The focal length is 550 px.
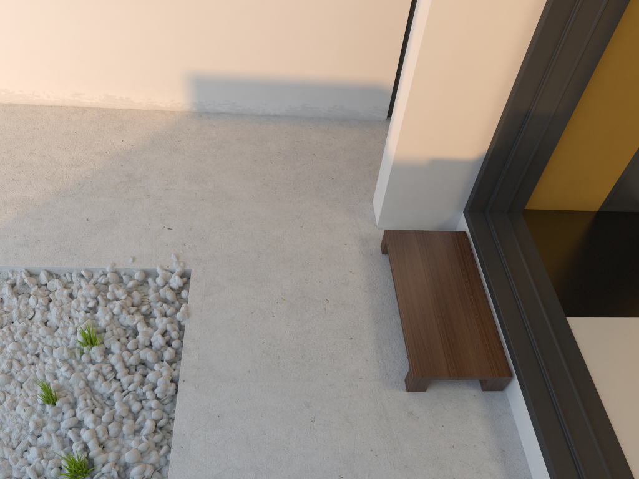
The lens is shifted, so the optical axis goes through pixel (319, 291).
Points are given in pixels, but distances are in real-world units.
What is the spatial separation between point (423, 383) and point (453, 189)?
87 cm

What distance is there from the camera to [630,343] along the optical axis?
6.49 feet

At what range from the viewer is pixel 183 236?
229 cm

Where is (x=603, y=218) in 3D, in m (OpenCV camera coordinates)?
(1.24, -0.32, 2.41)

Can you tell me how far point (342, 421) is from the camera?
1827mm

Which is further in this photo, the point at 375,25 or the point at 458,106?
the point at 375,25

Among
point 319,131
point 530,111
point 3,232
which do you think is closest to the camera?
point 530,111

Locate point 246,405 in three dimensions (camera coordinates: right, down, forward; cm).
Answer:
(-24, 38, 183)

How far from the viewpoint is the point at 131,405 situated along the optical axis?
181cm

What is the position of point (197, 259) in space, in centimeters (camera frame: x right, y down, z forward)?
(-49, -13, 222)

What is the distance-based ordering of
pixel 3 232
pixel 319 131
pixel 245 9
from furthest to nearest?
pixel 319 131 > pixel 245 9 > pixel 3 232

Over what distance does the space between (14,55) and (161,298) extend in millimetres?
1449

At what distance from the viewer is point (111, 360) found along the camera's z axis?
1873 millimetres

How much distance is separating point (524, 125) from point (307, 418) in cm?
131

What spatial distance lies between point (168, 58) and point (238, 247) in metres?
1.06

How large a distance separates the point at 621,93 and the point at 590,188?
1.47 feet

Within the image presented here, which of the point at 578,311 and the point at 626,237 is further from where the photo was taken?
the point at 626,237

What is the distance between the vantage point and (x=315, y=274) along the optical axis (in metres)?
2.23

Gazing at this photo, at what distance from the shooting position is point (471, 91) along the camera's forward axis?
76.4 inches

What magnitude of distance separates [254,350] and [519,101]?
4.21 ft

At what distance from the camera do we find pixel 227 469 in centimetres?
169

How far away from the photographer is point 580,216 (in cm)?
240

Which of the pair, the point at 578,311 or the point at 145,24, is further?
the point at 145,24
